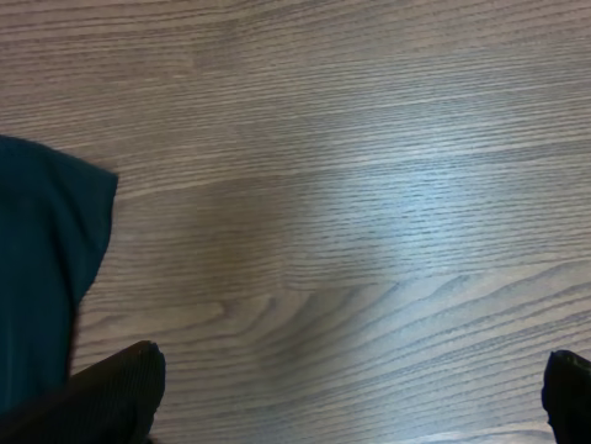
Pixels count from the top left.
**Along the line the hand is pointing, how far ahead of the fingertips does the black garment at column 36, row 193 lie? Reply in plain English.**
Counting only the direction the gripper points, the black garment at column 36, row 193 is ahead of the jaw tips by 191 millimeters.

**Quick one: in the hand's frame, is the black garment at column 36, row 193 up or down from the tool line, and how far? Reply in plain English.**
For the arm to point straight at the black garment at column 36, row 193, its up/down shift in the gripper frame is 33 millimeters down.

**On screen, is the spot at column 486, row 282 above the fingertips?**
Yes.

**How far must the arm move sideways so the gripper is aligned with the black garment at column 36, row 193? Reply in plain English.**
I need to move sideways to line up with the black garment at column 36, row 193, and the move is 227 millimeters left.

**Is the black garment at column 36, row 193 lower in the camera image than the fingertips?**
No.

